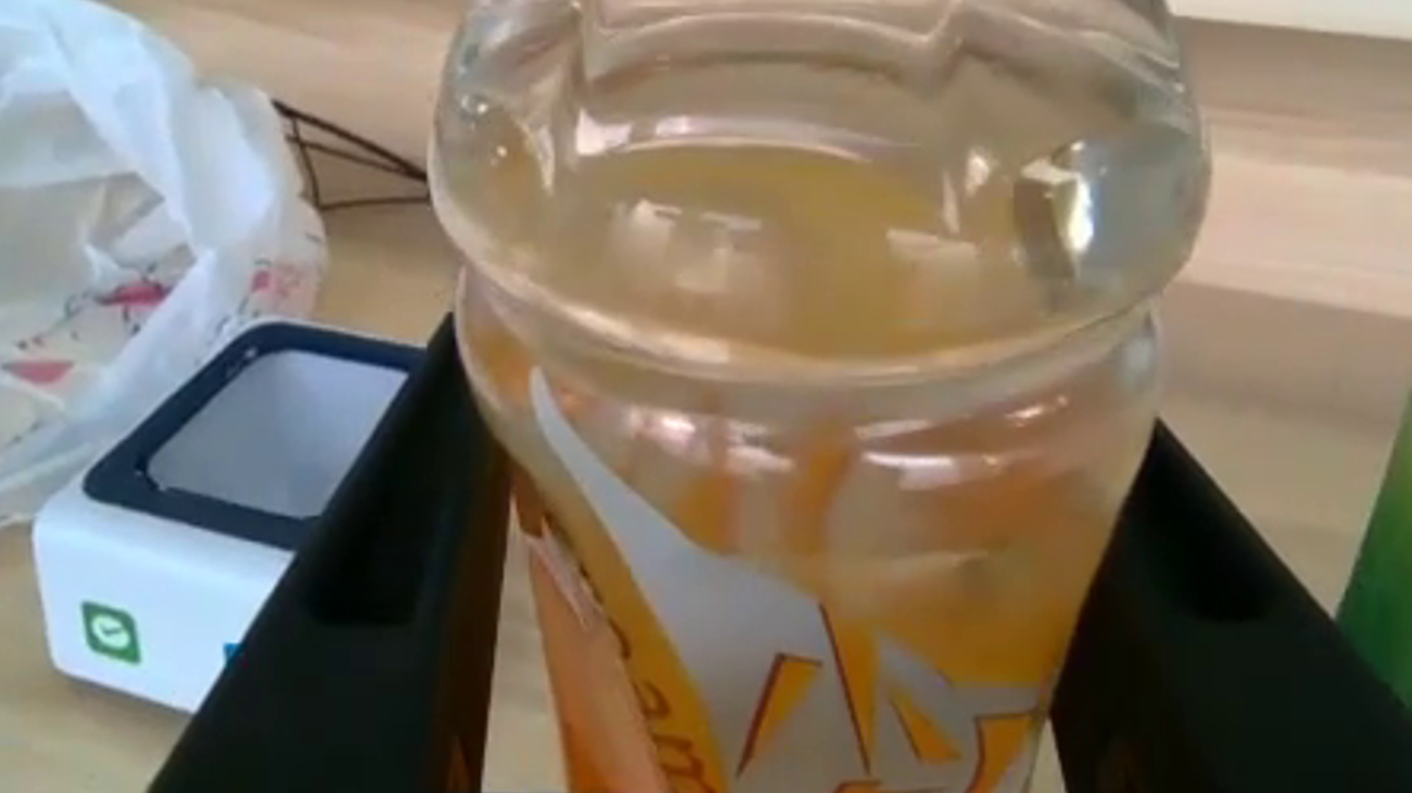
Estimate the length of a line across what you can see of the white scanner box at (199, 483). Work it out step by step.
Actual size ≈ 13.0 cm
Opposite edges: (77, 678), (301, 322)
Size in the image = √((301 - 77)² + (678 - 322)²) = 421 px
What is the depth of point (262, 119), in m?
0.52
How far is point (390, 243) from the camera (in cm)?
60.5
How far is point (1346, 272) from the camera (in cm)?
53.8
